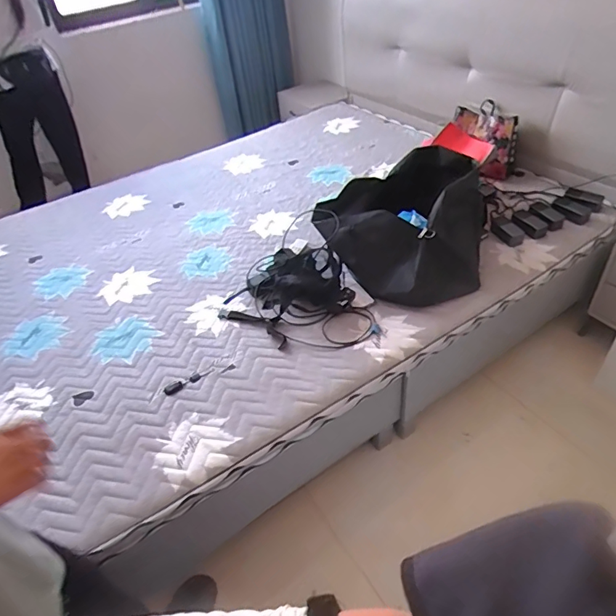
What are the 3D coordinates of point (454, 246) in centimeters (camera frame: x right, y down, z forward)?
(46.9, -19.8, 147.7)

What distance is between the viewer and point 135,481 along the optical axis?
1.098 metres

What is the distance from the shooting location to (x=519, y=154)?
73.76 inches

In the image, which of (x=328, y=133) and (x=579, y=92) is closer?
(x=579, y=92)

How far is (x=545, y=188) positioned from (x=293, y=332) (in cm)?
119.1

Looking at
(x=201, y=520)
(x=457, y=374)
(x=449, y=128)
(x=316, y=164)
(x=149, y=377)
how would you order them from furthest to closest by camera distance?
(x=316, y=164)
(x=449, y=128)
(x=457, y=374)
(x=149, y=377)
(x=201, y=520)

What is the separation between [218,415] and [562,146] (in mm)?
1600

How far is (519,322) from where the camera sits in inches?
62.63

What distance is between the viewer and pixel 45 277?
1779 millimetres

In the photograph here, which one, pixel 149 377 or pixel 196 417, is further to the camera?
pixel 149 377

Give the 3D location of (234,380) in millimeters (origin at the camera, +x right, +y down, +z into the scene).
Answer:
(-207, 205, 1297)

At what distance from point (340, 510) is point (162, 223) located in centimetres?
139.7

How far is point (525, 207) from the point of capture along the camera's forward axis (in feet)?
5.745

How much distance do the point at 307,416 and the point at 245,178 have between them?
56.58 inches

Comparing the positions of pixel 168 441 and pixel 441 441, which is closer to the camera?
pixel 168 441

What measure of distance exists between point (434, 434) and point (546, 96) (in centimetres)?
132.8

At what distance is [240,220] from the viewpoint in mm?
1970

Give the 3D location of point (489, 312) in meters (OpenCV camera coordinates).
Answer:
(0.557, 0.012, 1.420)

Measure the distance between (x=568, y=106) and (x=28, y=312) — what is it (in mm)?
2067

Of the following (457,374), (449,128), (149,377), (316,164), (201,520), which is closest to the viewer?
(201,520)

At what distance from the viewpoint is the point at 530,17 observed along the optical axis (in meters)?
1.683

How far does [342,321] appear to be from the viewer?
1.429 metres

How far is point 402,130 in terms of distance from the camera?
239.9cm
